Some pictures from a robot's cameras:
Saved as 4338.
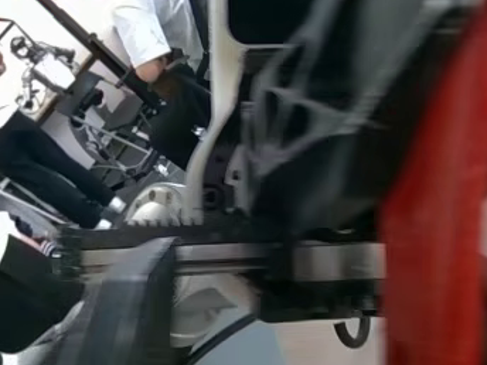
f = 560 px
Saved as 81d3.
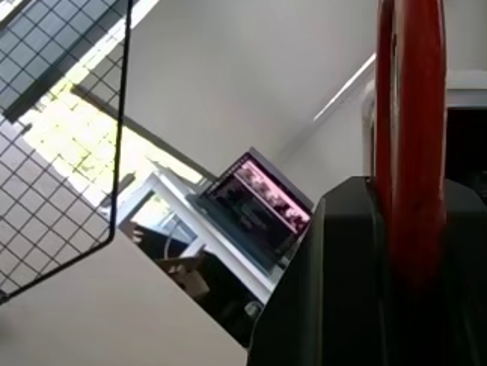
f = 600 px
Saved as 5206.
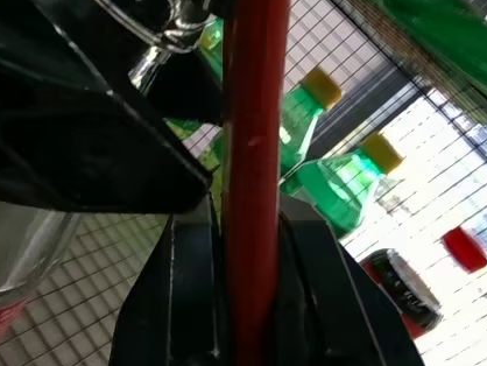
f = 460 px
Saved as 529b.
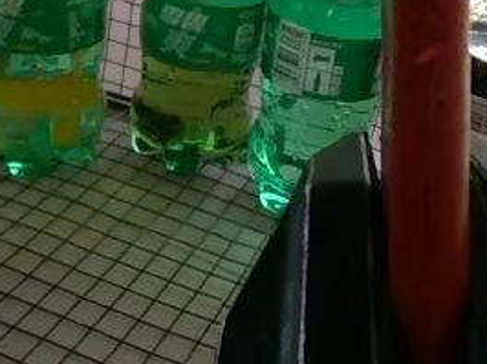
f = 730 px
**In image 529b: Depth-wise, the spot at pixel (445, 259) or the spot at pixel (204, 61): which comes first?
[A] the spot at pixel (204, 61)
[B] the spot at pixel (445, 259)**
[B] the spot at pixel (445, 259)

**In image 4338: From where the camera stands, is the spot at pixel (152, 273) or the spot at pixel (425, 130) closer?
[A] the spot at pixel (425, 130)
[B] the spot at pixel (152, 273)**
[A] the spot at pixel (425, 130)

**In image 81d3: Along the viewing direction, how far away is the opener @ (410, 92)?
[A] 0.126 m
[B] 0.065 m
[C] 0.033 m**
[B] 0.065 m

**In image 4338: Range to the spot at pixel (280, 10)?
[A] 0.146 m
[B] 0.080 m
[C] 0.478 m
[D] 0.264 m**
[A] 0.146 m

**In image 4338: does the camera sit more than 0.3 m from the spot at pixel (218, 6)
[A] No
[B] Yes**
[A] No

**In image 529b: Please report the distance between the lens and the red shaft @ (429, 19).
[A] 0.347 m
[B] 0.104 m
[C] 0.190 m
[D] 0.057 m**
[D] 0.057 m

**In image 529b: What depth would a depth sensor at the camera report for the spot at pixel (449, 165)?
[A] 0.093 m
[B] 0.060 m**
[B] 0.060 m

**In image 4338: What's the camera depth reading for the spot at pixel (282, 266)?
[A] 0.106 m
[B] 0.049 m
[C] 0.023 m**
[A] 0.106 m

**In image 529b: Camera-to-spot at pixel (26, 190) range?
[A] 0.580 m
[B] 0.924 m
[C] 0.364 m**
[C] 0.364 m

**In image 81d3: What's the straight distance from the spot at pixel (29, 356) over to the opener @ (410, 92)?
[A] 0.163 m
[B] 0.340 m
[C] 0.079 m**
[B] 0.340 m

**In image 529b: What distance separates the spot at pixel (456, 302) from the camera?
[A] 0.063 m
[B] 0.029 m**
[A] 0.063 m

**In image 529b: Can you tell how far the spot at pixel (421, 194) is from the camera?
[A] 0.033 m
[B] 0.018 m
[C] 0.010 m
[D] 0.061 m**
[D] 0.061 m

